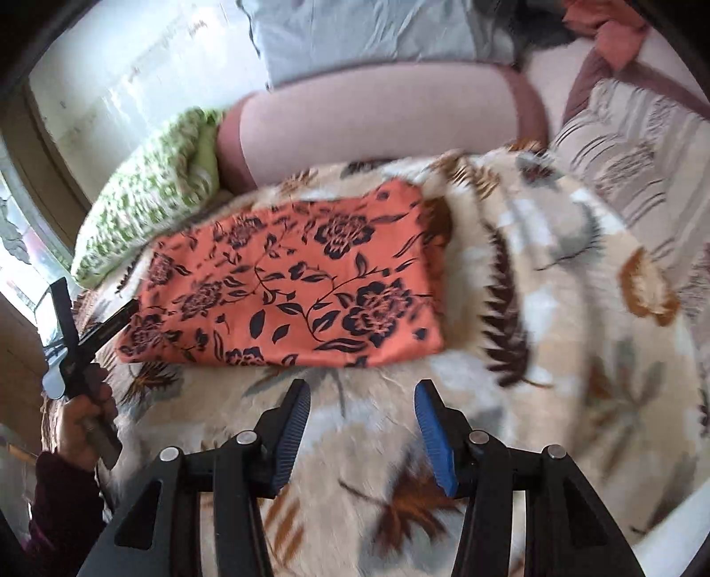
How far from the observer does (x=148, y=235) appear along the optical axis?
466 mm

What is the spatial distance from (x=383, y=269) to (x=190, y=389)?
0.876 feet

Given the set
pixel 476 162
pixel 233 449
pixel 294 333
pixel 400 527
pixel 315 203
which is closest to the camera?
pixel 233 449

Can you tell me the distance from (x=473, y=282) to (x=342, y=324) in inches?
5.94

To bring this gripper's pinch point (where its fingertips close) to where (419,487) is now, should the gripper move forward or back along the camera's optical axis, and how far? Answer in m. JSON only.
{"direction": "forward", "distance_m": 0.050}

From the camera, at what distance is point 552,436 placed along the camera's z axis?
14.8 centimetres

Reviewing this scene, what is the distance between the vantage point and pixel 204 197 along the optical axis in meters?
0.47

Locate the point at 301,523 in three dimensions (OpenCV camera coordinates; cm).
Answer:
(-4.9, 17.4, 17.3)

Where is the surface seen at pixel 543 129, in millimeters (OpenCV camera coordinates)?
(432, -430, 423)

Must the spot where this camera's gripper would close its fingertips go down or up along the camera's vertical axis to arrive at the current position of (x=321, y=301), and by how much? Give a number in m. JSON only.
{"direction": "up", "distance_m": 0.048}

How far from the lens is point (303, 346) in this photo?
255 millimetres

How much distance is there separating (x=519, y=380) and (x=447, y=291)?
12.2 centimetres

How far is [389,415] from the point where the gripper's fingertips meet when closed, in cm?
10.8

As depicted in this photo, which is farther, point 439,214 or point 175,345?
point 439,214

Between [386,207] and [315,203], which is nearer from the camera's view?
[386,207]

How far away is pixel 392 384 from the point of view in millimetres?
239

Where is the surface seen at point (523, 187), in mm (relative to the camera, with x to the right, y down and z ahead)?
(267, -203, 354)

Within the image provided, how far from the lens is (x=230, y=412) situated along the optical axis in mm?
248

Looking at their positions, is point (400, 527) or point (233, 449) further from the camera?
point (400, 527)

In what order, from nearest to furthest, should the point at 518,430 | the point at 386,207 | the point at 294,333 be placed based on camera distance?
1. the point at 518,430
2. the point at 294,333
3. the point at 386,207

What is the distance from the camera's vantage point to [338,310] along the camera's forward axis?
0.890 ft

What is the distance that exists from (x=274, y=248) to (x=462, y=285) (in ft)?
0.79

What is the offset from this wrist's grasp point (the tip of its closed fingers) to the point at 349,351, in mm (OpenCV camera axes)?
(-10, -1, 119)

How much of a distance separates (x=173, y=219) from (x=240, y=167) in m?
0.19

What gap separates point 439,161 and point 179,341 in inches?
19.23

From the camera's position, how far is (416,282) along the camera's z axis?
0.24 metres

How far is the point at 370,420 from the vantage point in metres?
0.22
